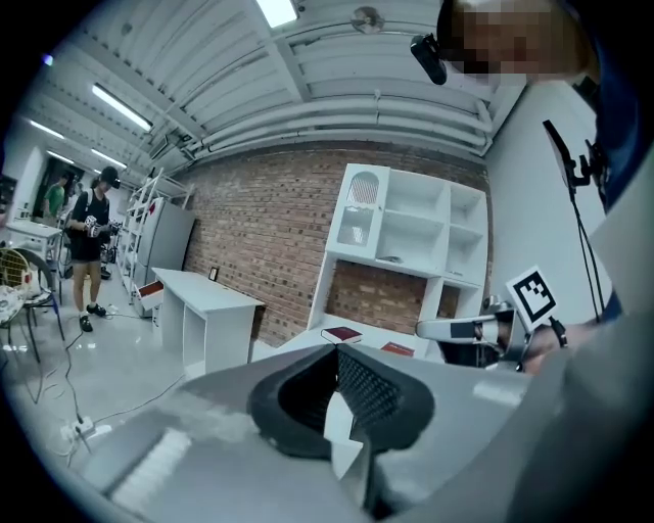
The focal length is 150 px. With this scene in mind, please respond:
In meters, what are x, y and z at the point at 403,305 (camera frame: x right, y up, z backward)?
(0.551, -0.312, -1.075)

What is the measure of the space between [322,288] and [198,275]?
5.544ft

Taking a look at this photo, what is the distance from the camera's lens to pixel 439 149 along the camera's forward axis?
113.9 cm

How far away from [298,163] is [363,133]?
739mm

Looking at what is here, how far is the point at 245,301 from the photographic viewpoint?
47.10 inches

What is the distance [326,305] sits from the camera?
1.215m

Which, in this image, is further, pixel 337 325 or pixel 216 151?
pixel 216 151

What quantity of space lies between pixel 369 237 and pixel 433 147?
4.372 feet

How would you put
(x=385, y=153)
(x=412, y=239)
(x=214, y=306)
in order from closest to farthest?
(x=214, y=306), (x=412, y=239), (x=385, y=153)

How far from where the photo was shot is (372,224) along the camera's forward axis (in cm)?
88.8

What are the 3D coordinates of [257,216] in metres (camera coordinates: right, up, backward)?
(-0.775, 0.518, -1.516)

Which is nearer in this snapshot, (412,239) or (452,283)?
(452,283)

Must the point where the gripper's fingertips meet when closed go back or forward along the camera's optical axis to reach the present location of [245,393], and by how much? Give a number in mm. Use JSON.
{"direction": "back", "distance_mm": 60}

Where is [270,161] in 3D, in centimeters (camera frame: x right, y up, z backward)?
(-72.0, 124.7, -160.1)

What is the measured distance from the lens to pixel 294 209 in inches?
55.39

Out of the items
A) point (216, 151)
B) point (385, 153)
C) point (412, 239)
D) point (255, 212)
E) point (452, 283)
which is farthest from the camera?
point (216, 151)

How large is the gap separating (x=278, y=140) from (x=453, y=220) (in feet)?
6.923

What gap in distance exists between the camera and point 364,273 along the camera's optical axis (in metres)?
1.177

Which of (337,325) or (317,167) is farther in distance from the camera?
(317,167)

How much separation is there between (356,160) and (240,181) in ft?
4.728

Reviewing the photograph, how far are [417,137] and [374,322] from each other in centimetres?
168.9

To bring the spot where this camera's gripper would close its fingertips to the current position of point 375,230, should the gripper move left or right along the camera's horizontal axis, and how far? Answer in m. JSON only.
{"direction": "right", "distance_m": 0.263}

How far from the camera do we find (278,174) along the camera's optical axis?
153.2cm

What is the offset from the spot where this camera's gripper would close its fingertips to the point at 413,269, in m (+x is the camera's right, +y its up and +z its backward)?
(0.472, 0.027, -0.714)

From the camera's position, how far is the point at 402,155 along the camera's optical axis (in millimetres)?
1230

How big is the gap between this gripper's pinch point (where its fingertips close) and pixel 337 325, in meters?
1.049

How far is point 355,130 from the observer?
48.04 inches
